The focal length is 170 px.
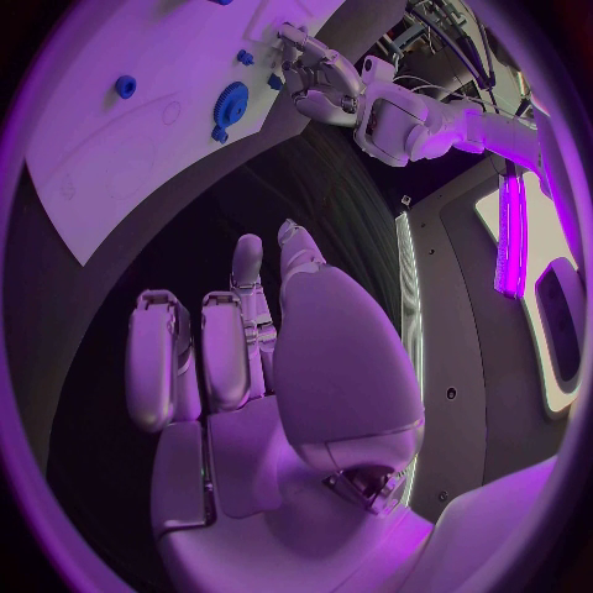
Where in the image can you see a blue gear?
(230, 103)

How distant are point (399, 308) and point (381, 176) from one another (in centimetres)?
204.3

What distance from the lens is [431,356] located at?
3.557 ft

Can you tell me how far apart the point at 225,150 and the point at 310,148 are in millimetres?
1192

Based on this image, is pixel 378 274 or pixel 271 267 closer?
pixel 271 267

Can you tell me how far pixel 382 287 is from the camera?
126.1 cm

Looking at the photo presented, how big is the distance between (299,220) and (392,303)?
1067mm

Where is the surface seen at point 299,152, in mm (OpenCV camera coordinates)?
(54, -820, 1026)

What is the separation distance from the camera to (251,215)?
2.026 ft

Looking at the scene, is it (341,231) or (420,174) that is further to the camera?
(420,174)

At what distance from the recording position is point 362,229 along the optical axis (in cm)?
131.8

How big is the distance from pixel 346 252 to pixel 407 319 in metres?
0.951

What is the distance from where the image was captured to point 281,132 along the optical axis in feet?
1.494

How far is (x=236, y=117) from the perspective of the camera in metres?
0.182

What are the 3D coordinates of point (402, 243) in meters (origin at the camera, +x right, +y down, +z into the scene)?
(1.599, -0.602, 2.071)

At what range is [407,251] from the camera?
6.401 ft

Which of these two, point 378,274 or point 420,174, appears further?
point 420,174

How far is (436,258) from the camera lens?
1550mm
